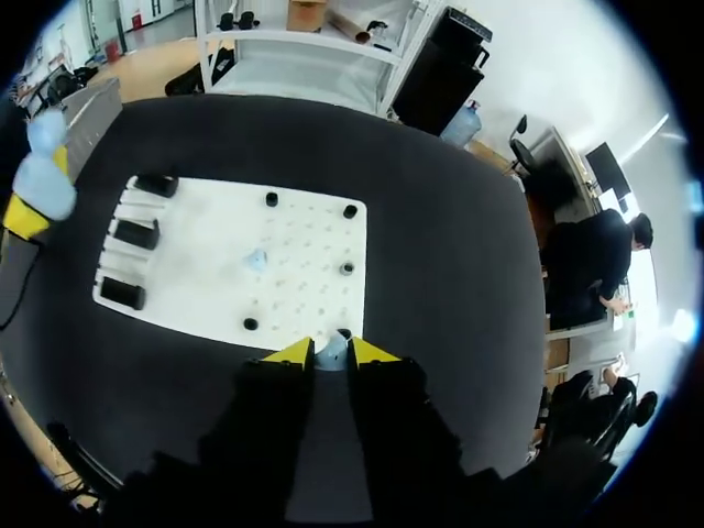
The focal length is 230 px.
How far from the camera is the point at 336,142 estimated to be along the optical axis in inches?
11.01

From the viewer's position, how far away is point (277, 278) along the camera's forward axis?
0.673 ft

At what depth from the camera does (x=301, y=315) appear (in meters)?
0.200

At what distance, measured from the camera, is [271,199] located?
216 mm

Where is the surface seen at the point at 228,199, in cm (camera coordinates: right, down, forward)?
(-11.3, -5.9, 21.6)

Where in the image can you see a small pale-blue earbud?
[331, 348]

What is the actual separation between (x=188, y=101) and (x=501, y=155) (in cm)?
247.7

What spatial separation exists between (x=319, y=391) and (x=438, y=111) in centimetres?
163.2

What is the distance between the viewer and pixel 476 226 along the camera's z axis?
298 millimetres

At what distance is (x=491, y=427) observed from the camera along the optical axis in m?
0.205

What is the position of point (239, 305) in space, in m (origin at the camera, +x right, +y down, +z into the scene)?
(-0.087, 0.043, 0.189)

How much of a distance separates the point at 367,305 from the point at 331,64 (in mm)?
1807

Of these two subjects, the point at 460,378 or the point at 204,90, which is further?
the point at 204,90

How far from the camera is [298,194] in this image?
0.236 metres

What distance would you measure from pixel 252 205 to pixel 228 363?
15.5 cm

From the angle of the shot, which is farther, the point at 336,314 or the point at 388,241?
the point at 388,241

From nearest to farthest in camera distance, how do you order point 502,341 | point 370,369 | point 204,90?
1. point 370,369
2. point 502,341
3. point 204,90

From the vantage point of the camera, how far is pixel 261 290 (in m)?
0.198
